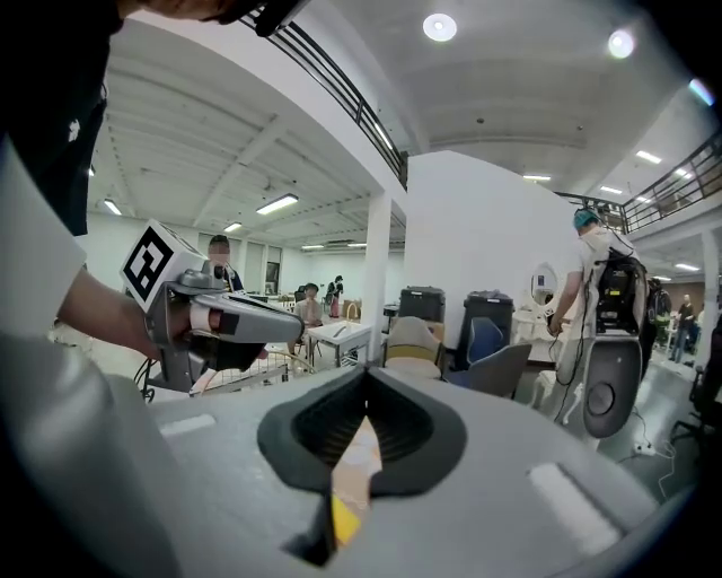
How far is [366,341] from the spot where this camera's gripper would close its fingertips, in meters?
2.127

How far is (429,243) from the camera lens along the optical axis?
2.745 m

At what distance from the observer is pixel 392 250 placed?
5706 millimetres

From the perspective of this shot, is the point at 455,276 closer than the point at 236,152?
No

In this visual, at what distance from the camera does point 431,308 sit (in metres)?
2.027

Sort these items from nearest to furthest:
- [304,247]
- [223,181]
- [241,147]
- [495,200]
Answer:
[241,147]
[223,181]
[495,200]
[304,247]

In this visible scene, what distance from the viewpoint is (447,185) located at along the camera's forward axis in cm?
257.6

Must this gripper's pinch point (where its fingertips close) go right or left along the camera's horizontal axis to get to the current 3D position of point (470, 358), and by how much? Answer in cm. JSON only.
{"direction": "right", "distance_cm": 98.2}

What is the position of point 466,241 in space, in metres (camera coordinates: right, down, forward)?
(1.586, -0.686, 2.450)

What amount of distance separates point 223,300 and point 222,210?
4706 millimetres

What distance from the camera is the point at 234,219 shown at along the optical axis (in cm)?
370.3

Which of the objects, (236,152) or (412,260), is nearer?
(236,152)

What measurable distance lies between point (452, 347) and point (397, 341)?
64.63 inches

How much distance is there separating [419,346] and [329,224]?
392.0cm

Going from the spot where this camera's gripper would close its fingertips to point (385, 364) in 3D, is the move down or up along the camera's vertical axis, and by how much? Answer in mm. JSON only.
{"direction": "down", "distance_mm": 598}

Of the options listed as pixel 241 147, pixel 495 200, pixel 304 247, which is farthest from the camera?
pixel 304 247

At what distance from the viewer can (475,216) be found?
236.7 centimetres

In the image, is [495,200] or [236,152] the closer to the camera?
[236,152]

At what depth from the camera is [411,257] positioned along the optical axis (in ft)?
9.511

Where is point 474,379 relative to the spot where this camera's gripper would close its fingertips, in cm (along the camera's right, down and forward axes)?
(63.2, 50.6, 71.2)

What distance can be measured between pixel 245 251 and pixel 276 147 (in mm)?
4281

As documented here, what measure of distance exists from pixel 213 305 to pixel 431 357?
5.360ft

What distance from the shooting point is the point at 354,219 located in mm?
4006

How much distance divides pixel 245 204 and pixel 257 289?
3.075 m

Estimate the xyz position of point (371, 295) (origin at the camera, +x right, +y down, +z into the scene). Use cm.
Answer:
(6.3, 14.7, 222.0)

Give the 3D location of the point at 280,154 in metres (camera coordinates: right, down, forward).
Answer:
(-1.069, -1.605, 1.666)

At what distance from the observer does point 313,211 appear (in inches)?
136.33
